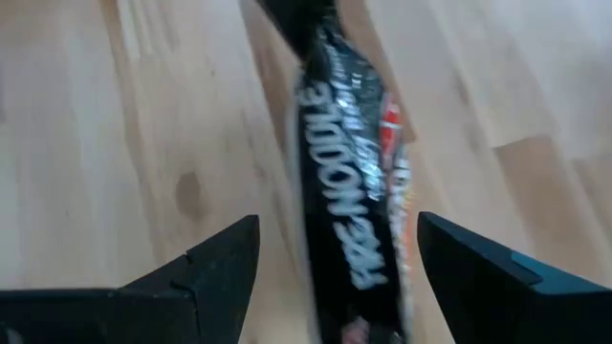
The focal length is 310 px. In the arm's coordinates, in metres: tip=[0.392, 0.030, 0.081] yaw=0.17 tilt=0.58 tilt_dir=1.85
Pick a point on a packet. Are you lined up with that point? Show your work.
Packet: at (349, 172)
Spot straight below the gripper: (342, 225)
Gap right in the image ≈ 0.002 m
Gap up in the image ≈ 0.013 m
Image right, in the arm's axes = (cos(yaw), sin(yaw)) = (cos(0.17), sin(0.17)) = (0.986, 0.169)
Image up, in the arm's axes = (-sin(yaw), cos(yaw)) = (-0.169, 0.986)
Move = gap right × image right + gap up × image up = 0.002 × (0.986, 0.169) + 0.013 × (-0.169, 0.986) = (0.000, 0.013) m
New position = tip + move = (0.392, 0.030) + (0.000, 0.013) = (0.392, 0.043) m
Length of the move = √(0.000² + 0.013²) = 0.013 m
Lined up (within 0.02 m)? 0.013 < 0.02, so yes
